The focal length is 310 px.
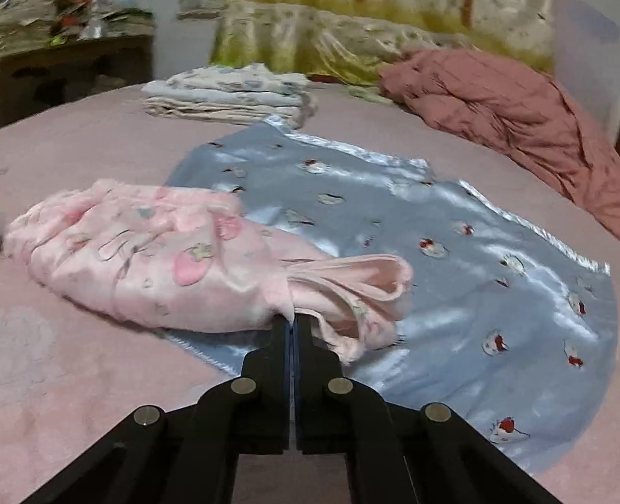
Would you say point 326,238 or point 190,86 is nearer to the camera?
point 326,238

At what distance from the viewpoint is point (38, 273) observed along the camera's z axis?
156 mm

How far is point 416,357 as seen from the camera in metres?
0.160

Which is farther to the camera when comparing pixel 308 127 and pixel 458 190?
pixel 308 127

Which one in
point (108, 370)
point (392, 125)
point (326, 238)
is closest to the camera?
point (108, 370)

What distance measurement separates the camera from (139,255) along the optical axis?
15.1cm

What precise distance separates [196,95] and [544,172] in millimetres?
851

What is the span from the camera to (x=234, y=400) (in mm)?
70

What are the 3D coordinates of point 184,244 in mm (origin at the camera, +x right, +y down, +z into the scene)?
(-66, -4, 157)

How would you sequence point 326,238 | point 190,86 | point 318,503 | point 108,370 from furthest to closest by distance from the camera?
point 190,86 > point 326,238 > point 108,370 > point 318,503

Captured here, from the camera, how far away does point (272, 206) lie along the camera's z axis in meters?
0.297

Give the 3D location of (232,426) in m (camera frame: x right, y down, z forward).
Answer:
(-0.017, 0.041, 0.064)

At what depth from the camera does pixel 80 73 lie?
1.034m

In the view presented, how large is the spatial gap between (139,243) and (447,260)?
251 millimetres

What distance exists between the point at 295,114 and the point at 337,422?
561 mm

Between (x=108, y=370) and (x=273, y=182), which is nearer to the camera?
(x=108, y=370)

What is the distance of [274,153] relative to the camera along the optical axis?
1.336 ft

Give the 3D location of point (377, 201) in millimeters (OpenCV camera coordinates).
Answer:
(77, -58, 352)

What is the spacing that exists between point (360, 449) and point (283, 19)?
1.344 meters

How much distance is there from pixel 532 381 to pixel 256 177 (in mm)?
329

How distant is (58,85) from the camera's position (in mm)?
1034

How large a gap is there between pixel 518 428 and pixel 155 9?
6.467 feet

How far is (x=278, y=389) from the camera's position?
8.0 centimetres
